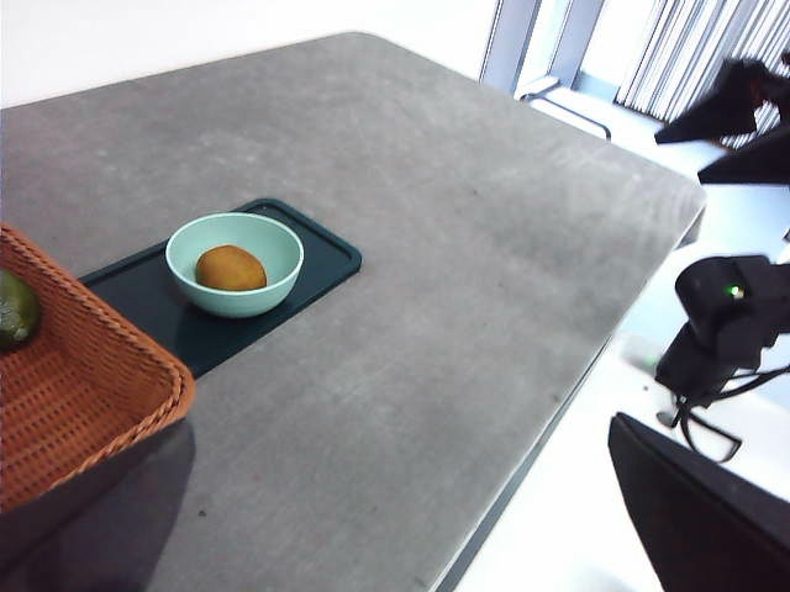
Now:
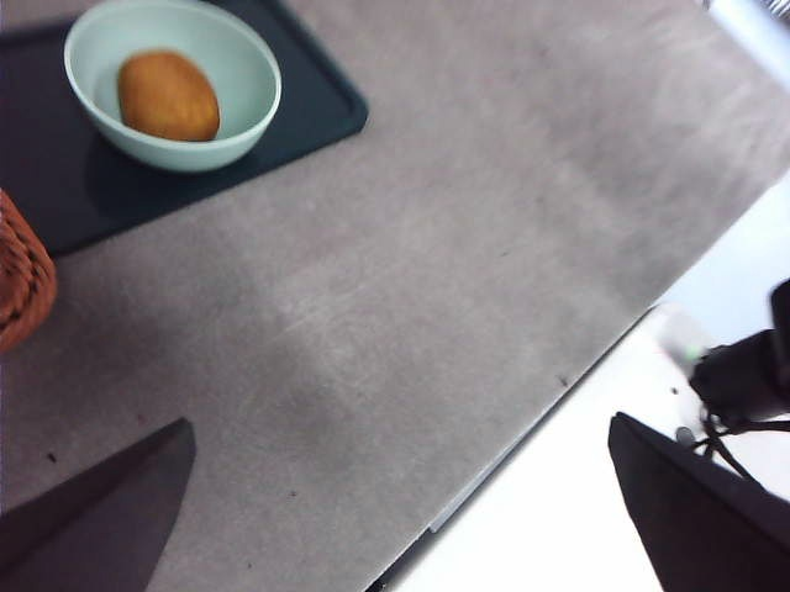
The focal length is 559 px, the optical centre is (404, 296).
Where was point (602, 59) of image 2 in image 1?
[520, 186]
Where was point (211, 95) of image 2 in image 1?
[258, 264]
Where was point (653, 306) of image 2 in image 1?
[611, 335]
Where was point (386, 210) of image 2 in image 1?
[391, 314]
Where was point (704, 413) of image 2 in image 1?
[674, 398]
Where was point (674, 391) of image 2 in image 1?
[645, 388]
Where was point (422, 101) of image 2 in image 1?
[397, 242]
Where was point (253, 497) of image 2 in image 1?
[347, 516]
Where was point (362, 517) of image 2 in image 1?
[429, 517]
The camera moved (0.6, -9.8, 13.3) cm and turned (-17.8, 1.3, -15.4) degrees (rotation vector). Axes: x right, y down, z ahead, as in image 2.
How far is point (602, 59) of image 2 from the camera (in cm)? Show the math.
Same point in image 1: (520, 186)
Lens distortion: small
Without the rotation = (520, 186) rotated by (17.8, -1.3, 15.4) degrees = (571, 30)
Disparity in x = 571 - 602 = -31 px
Pixels from centre = 571 - 404 = 167 px
Depth = (focal length * move right - pixels from centre * move ahead) / disparity = (559 * 0.6 - 167 * 13.3) / (-31) = (335.4 - 2221.1) / (-31) = -1885.7 / (-31) = 60.8 cm
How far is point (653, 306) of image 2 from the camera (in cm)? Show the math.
Same point in image 1: (611, 335)
Lens distortion: small
Without the rotation = (611, 335) rotated by (17.8, -1.3, 15.4) degrees = (605, 214)
Disparity in y = 214 - 306 = -92 px
Pixels from centre = 214 - 296 = -82 px
Depth = (focal length * move down - pixels from centre * move ahead) / disparity = (559 * (-9.8) - (-82) * 13.3) / (-92) = (-5478.2 - (-1090.6)) / (-92) = -4387.6 / (-92) = 47.7 cm
